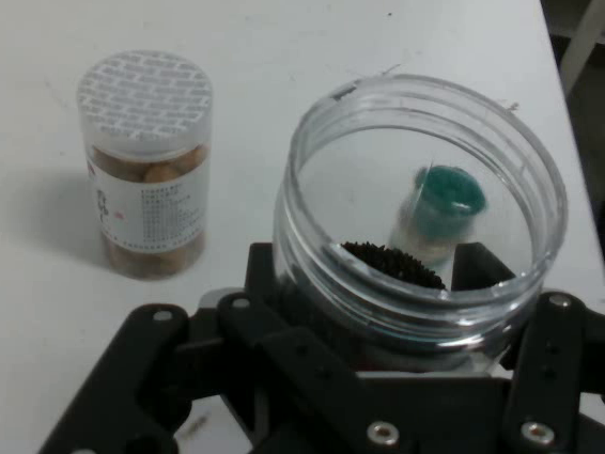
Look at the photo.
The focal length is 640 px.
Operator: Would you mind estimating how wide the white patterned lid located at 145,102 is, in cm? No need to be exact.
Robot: It measures about 6 cm.
